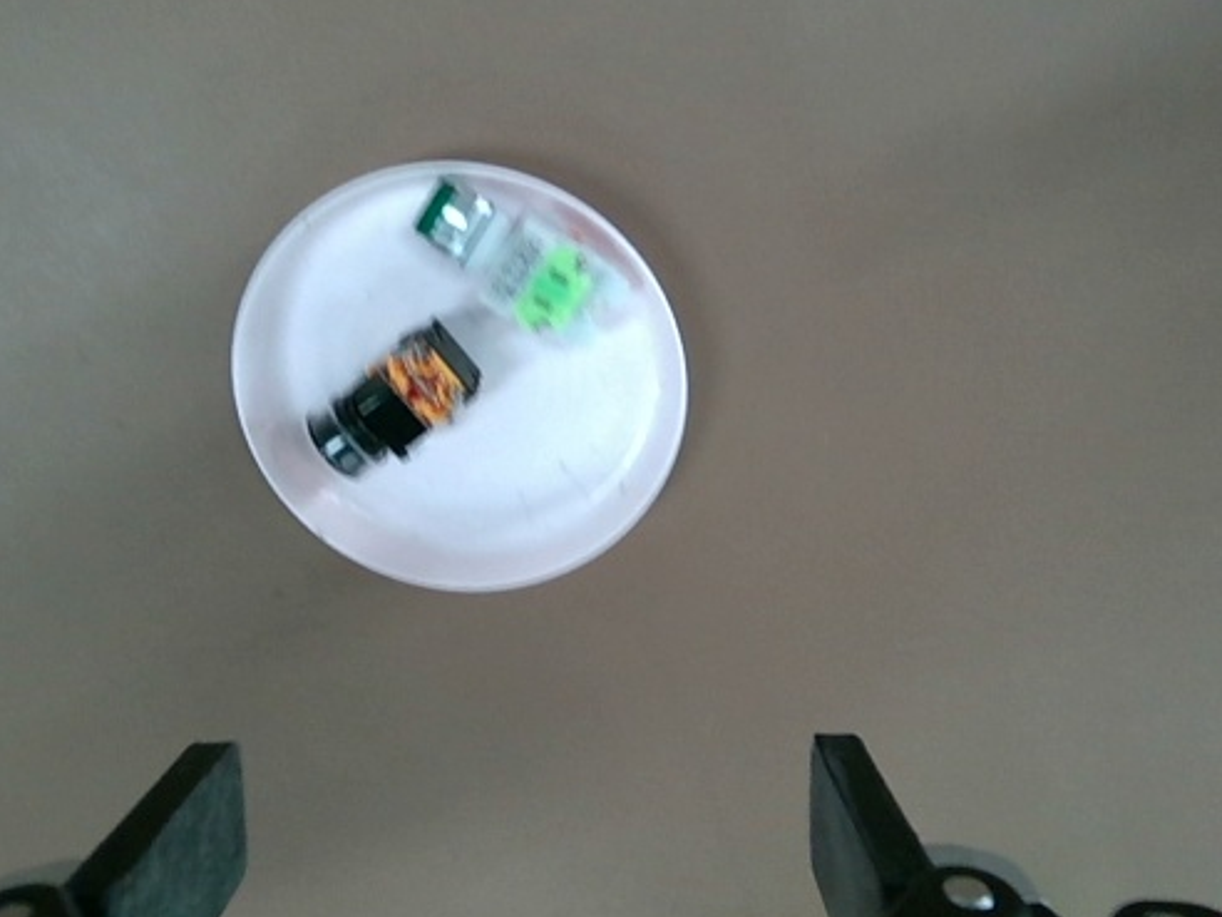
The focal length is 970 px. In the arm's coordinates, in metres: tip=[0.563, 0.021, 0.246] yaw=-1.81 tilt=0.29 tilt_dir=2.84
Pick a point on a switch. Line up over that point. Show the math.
Switch: pixel (401, 408)
Where the gripper would land: (577, 333)
Offset right in the image ≈ -0.070 m
Offset up in the image ≈ -0.026 m
Image right, in the arm's axes = (cos(yaw), sin(yaw)) = (cos(-1.81), sin(-1.81)) = (-0.237, -0.972)
Image up, in the arm's axes = (-sin(yaw), cos(yaw)) = (0.972, -0.237)
Move = offset right × image right + offset up × image up = -0.070 × (-0.237, -0.972) + (-0.026) × (0.972, -0.237) = (-0.009, 0.074) m
Goal = tip + move = (0.563, 0.021) + (-0.009, 0.074) = (0.554, 0.095) m
Length of the move = √((-0.009)² + 0.074²) = 0.075 m
Already lined up (within 0.02 m)? 0.075 ≥ 0.02, so no
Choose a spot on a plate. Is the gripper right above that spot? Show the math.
Plate: pixel (537, 505)
Where the gripper would land: (577, 333)
Offset right in the image ≈ -0.020 m
Offset up in the image ≈ -0.086 m
Image right, in the arm's axes = (cos(yaw), sin(yaw)) = (cos(-1.81), sin(-1.81)) = (-0.237, -0.972)
Image up, in the arm's axes = (-sin(yaw), cos(yaw)) = (0.972, -0.237)
Move = offset right × image right + offset up × image up = -0.020 × (-0.237, -0.972) + (-0.086) × (0.972, -0.237) = (-0.079, 0.040) m
Goal = tip + move = (0.563, 0.021) + (-0.079, 0.040) = (0.484, 0.061) m
Length of the move = √((-0.079)² + 0.040²) = 0.089 m
Lined up (within 0.02 m)? 0.089 ≥ 0.02, so no
